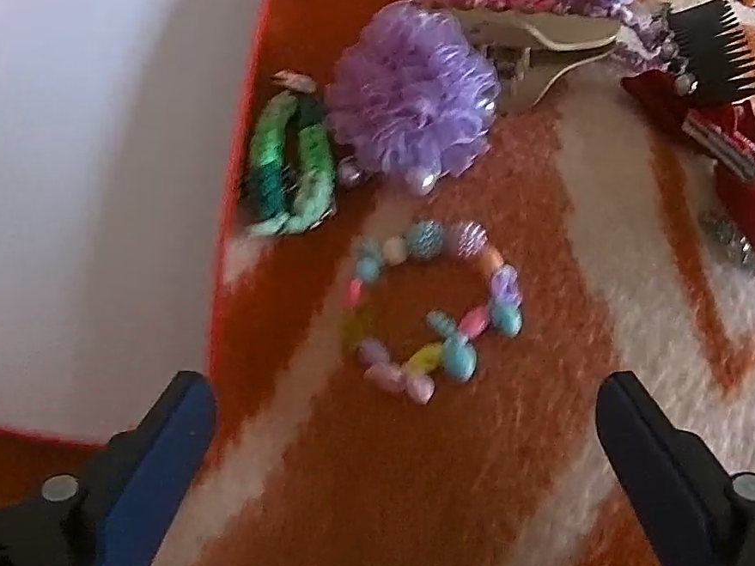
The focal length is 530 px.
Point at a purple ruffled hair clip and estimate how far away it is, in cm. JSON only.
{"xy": [412, 94], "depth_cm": 19.7}
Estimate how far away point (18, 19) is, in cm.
22.9
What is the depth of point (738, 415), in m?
0.15
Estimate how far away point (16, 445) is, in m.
0.13
